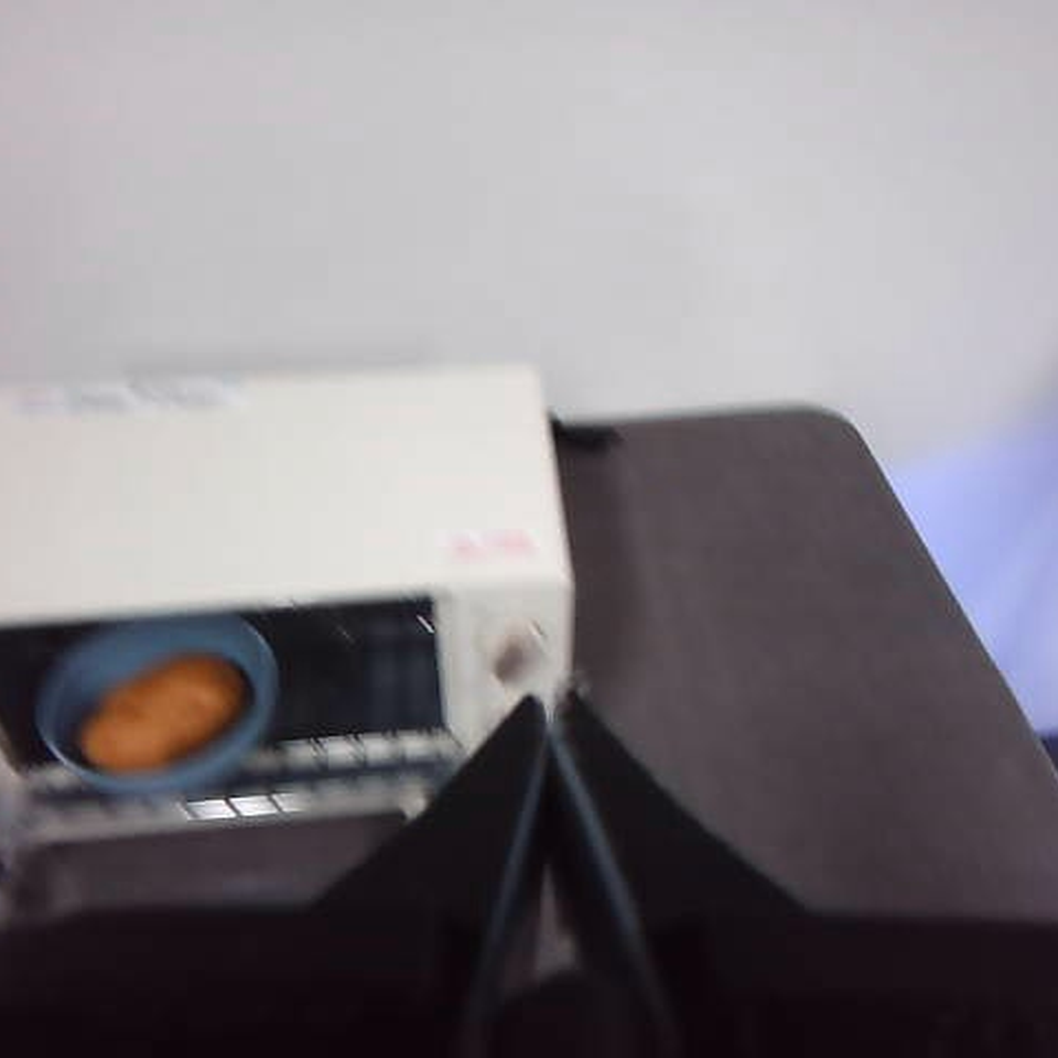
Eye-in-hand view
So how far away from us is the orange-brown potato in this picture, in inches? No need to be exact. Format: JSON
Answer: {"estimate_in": 21}
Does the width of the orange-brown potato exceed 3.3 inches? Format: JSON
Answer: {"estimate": false}
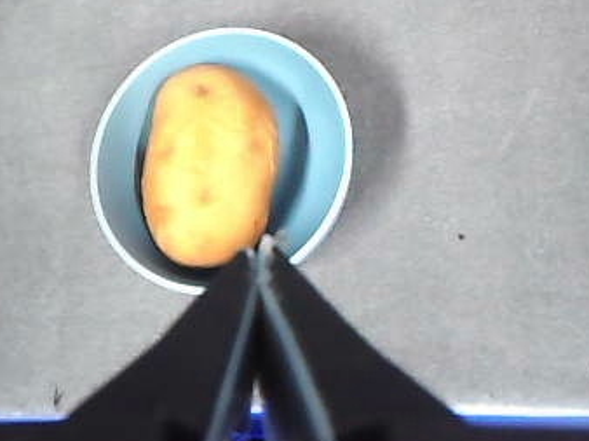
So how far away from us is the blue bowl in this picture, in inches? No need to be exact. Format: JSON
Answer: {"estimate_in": 15}
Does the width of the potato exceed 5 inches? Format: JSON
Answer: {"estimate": false}
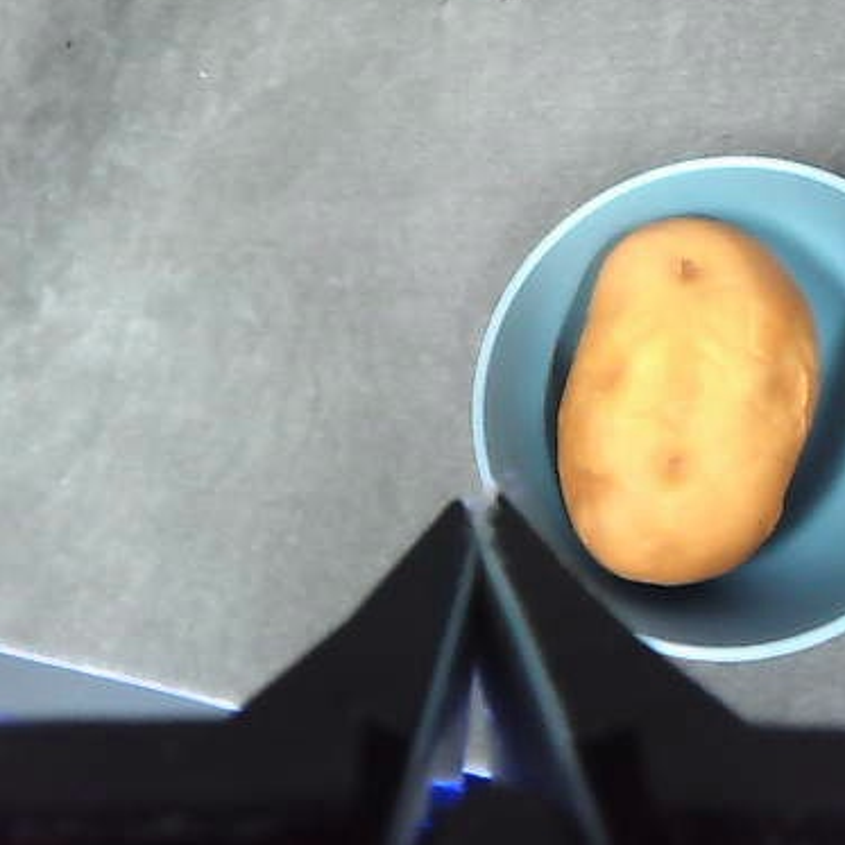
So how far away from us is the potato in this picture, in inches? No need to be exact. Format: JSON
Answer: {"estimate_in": 9}
